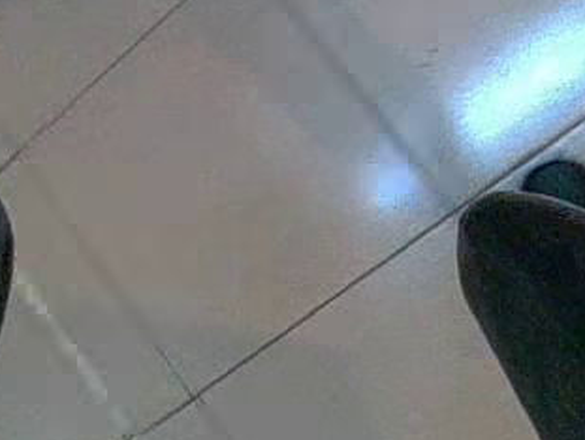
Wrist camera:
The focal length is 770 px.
The surface at column 42, row 83 is at a depth of 27.9 in.
Relative to the camera, the surface at column 23, row 74 sits at a depth of 28.0 in.
Along the camera's viewing axis, the surface at column 2, row 40 is 28.1 in out.
Looking through the camera, the surface at column 298, row 422 is about 27.1 in away.
In the real scene, the surface at column 42, row 83 and the surface at column 561, row 130 are separated by 18.3 in, point to point.
From the viewpoint of this photo, the surface at column 561, row 130 is 24.4 in away.
The surface at column 61, row 10 has a depth from the camera of 27.4 in.
